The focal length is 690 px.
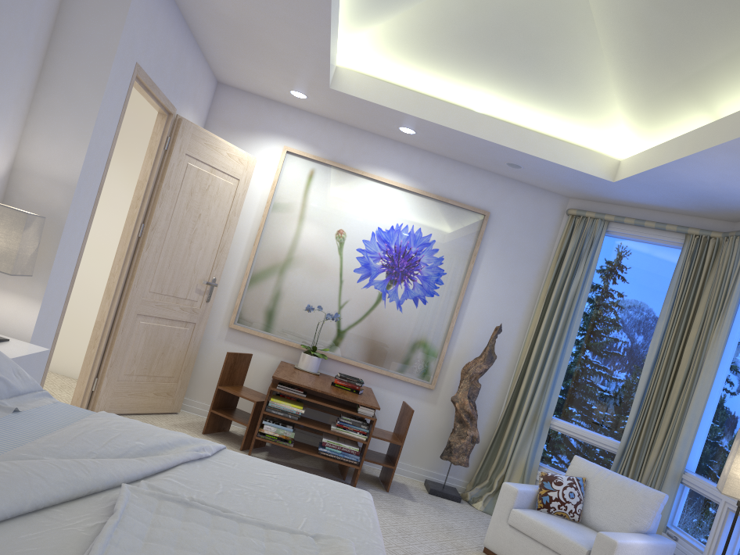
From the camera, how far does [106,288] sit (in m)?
4.39

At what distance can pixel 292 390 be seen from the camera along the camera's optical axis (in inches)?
178

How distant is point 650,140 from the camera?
4.48 m

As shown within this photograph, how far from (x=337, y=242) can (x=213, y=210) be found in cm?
100

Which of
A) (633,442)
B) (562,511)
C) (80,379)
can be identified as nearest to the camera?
(562,511)

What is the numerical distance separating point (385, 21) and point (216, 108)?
1.64 metres

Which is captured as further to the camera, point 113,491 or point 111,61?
point 111,61

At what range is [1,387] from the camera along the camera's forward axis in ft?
8.11

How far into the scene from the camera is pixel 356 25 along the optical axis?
14.2ft

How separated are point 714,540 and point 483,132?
2.84m

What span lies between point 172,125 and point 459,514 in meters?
3.28

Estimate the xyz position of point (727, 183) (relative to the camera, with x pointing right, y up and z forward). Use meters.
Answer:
(2.03, 0.53, 4.00)

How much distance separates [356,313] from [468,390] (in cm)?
105

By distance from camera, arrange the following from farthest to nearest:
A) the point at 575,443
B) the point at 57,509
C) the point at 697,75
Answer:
the point at 575,443 > the point at 697,75 > the point at 57,509

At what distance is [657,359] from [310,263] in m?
2.62

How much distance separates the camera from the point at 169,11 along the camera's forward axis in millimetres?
3825

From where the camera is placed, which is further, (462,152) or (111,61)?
(462,152)

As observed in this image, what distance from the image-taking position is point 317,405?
5303 mm

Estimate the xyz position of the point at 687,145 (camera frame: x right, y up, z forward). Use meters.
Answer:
(1.71, 0.71, 3.81)

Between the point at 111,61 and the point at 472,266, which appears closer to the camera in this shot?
the point at 111,61

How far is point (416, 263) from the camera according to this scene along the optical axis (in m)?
5.45

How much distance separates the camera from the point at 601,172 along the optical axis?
4704mm

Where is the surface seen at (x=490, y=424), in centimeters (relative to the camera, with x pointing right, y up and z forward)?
(97, -118, 548)
